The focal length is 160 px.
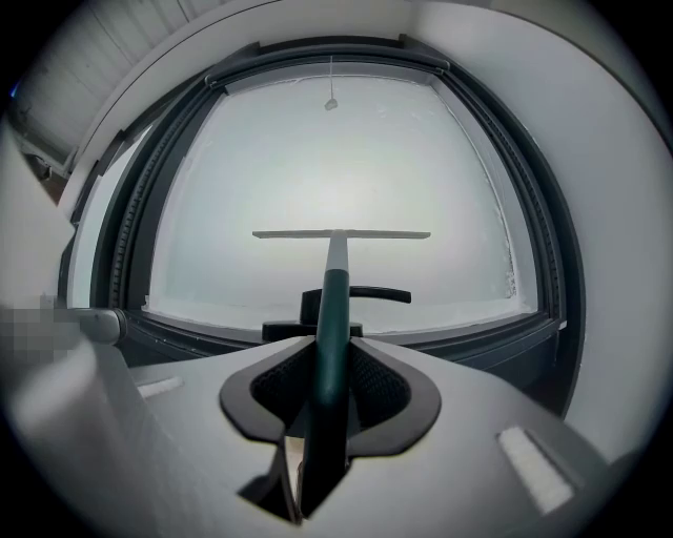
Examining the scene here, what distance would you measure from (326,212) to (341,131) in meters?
0.199

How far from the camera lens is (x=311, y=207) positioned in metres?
0.238

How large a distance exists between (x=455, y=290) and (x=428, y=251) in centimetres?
7.4

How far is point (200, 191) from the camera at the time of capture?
25.7 centimetres

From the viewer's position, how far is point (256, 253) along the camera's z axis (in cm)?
22.6

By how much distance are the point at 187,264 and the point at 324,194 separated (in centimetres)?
27.3

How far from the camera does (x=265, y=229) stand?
23.3 centimetres

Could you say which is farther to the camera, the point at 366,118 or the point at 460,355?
the point at 366,118

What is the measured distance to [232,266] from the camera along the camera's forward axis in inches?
8.81

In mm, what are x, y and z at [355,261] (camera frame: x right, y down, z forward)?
(28, -6, 220)

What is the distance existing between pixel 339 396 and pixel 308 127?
1.396 feet

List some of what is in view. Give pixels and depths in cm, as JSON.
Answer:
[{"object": "squeegee", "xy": [340, 239], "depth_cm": 15.3}]

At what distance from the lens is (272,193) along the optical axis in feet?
0.806

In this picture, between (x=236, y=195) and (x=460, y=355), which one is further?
(x=236, y=195)

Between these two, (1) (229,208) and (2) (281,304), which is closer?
(2) (281,304)

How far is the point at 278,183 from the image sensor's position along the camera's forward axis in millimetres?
250

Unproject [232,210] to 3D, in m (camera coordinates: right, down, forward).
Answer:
(-0.179, -0.095, 0.243)

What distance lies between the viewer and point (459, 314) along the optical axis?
201 millimetres
